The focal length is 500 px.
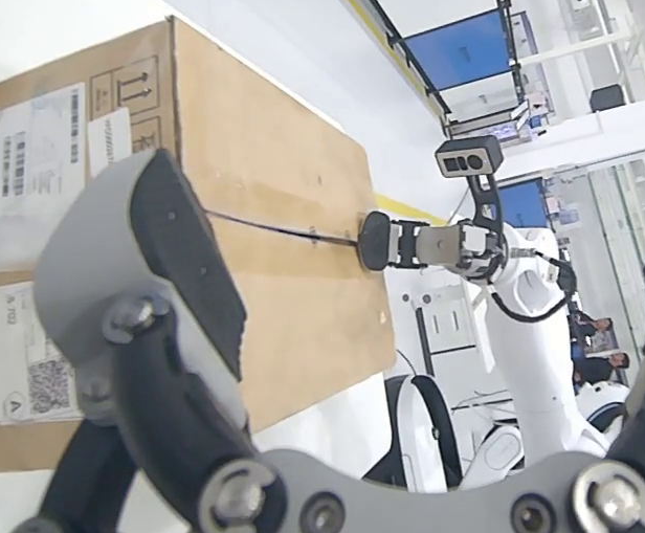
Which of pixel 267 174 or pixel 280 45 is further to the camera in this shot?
pixel 280 45

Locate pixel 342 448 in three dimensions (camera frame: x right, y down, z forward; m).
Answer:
(0.031, 0.253, 0.763)

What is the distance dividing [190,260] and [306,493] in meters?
0.050

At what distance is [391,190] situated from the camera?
3.533m

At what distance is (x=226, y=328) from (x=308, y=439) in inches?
24.37

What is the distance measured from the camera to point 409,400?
2.120m

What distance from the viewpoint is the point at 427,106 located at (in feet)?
17.966

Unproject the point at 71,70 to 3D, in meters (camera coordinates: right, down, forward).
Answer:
(-0.156, -0.120, 0.321)

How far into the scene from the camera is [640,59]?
563.3 centimetres

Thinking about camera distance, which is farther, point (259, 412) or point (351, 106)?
point (351, 106)

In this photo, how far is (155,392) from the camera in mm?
78

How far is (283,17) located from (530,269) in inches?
88.05

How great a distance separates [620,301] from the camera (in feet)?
19.109

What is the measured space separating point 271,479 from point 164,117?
0.840 feet

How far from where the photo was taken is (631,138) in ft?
17.224

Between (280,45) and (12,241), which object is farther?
(280,45)

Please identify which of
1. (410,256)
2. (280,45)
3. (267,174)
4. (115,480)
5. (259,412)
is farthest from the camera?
(280,45)

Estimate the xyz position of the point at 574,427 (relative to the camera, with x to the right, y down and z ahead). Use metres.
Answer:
(0.319, 0.211, 0.635)

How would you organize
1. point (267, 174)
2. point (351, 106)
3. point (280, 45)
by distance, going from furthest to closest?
point (351, 106), point (280, 45), point (267, 174)

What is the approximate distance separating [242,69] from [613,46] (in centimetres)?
702.3

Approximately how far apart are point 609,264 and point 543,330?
6306 millimetres

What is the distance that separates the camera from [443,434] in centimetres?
228.5

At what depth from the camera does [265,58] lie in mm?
2163
